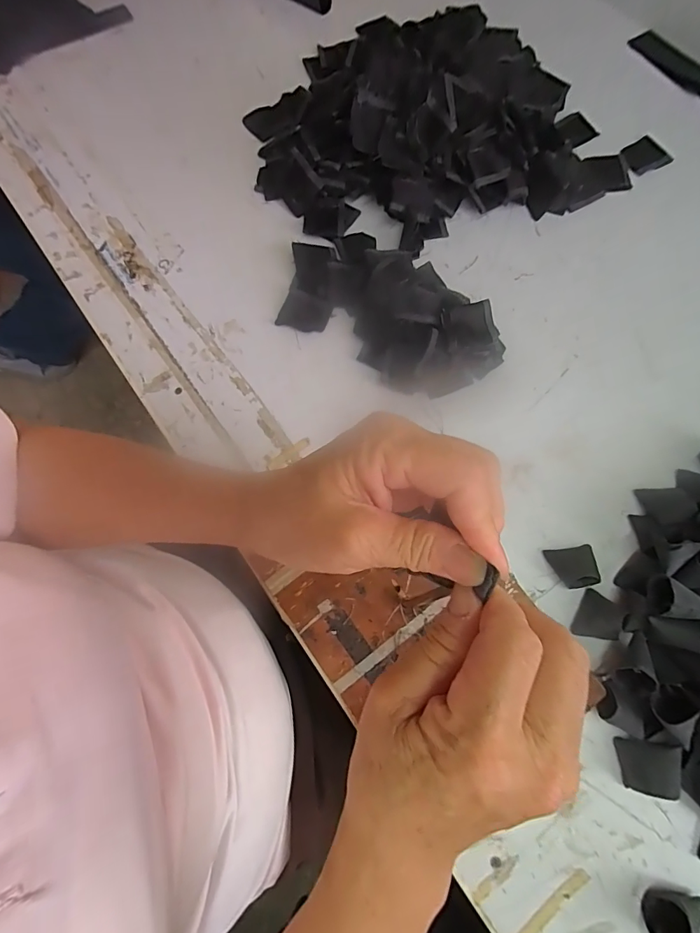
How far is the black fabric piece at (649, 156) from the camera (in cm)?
53.6
